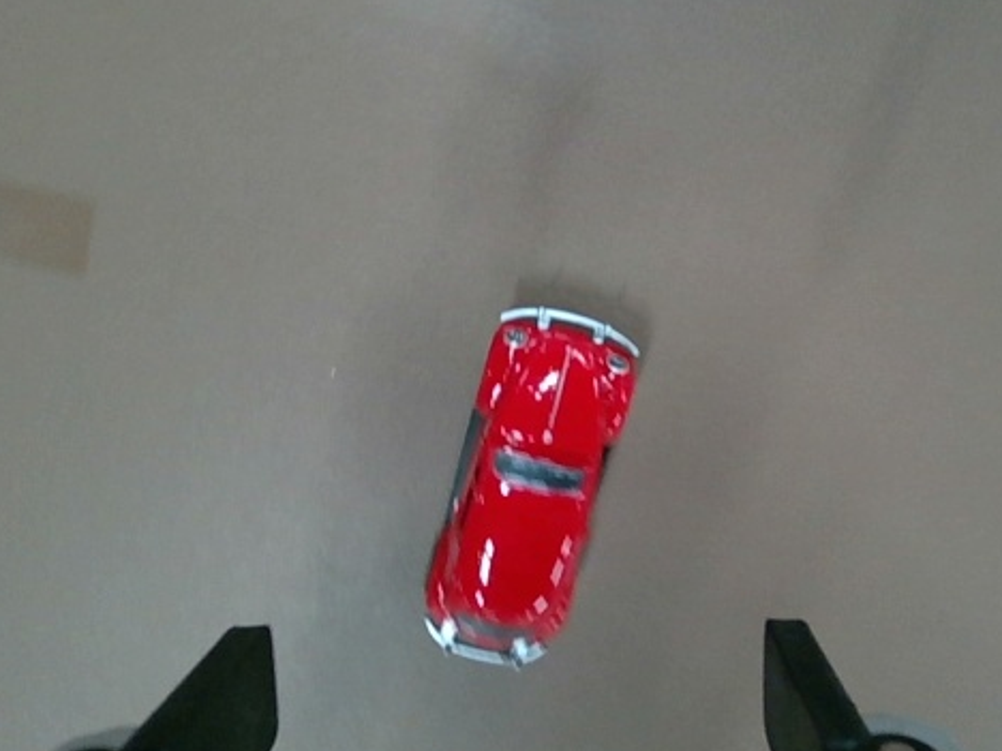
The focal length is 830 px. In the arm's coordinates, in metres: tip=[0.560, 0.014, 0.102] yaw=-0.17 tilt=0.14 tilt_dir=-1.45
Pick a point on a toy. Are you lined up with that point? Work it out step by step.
Toy: pixel (534, 491)
Spot straight below the gripper: (529, 482)
Offset right in the picture ≈ 0.001 m
Offset up in the picture ≈ -0.003 m
Picture right, in the arm's axes = (cos(yaw), sin(yaw)) = (cos(-0.17), sin(-0.17)) = (0.986, -0.169)
Picture up, in the arm's axes = (-sin(yaw), cos(yaw)) = (0.169, 0.986)
Move = offset right · picture right + offset up · picture up = 0.001 · (0.986, -0.169) + (-0.003) · (0.169, 0.986) = (0.000, -0.003) m
Target = tip + move = (0.560, 0.014) + (0.000, -0.003) = (0.560, 0.011) m
Distance to move = √(0.000² + (-0.003)²) = 0.003 m
Lined up (within 0.02 m)? 0.003 < 0.02, so yes
